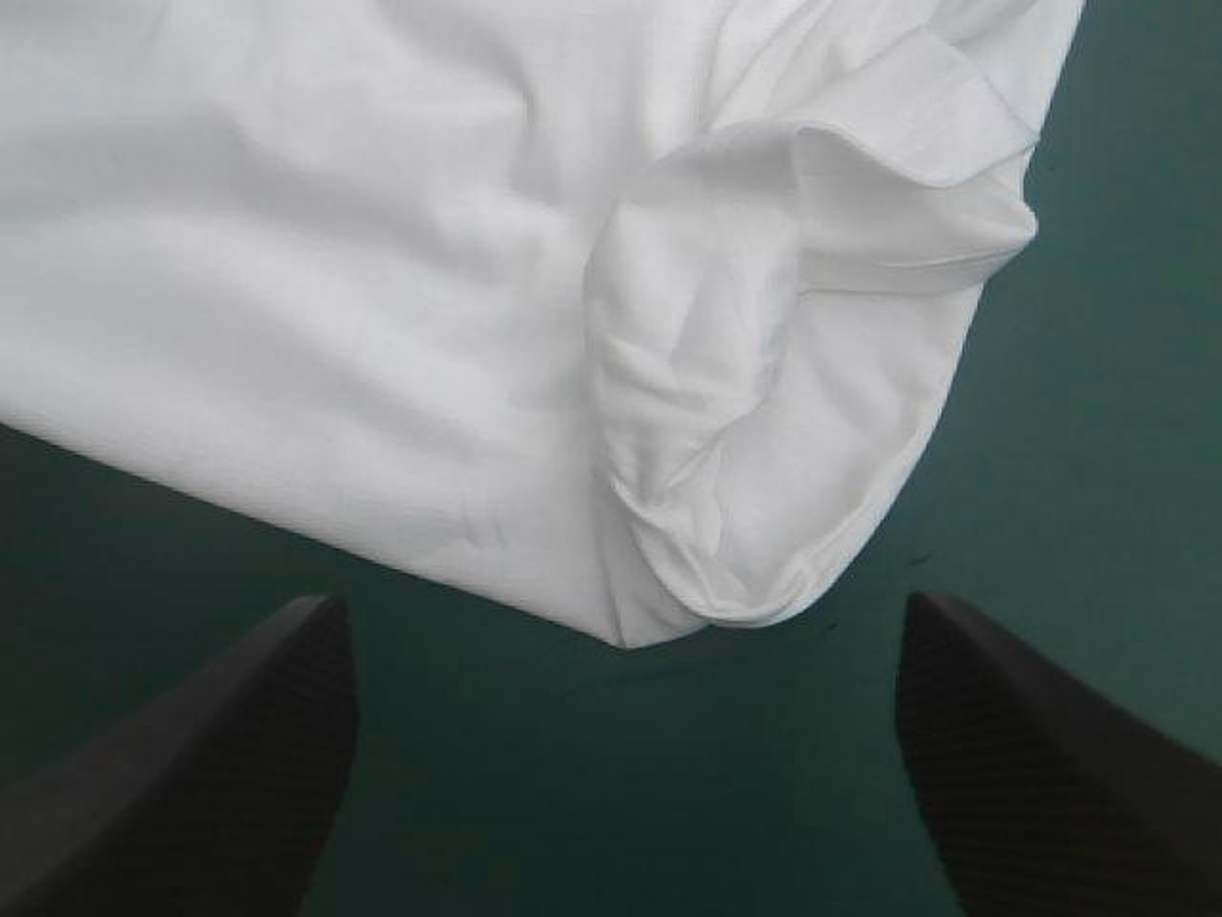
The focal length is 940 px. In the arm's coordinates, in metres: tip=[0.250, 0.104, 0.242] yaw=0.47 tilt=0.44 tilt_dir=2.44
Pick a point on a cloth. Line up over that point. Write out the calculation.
Cloth: at (558, 306)
Spot straight below the gripper: (703, 551)
Offset right in the picture ≈ -0.046 m
Offset up in the picture ≈ 0.071 m
Picture right, in the arm's axes = (cos(yaw), sin(yaw)) = (cos(0.47), sin(0.47)) = (0.892, 0.453)
Picture up, in the arm's axes = (-sin(yaw), cos(yaw)) = (-0.453, 0.892)
Move = offset right × picture right + offset up × picture up = -0.046 × (0.892, 0.453) + 0.071 × (-0.453, 0.892) = (-0.073, 0.042) m
Target = tip + move = (0.250, 0.104) + (-0.073, 0.042) = (0.177, 0.146) m
Length of the move = √((-0.073)² + 0.042²) = 0.084 m
Already lined up (within 0.02 m)? 0.084 ≥ 0.02, so no
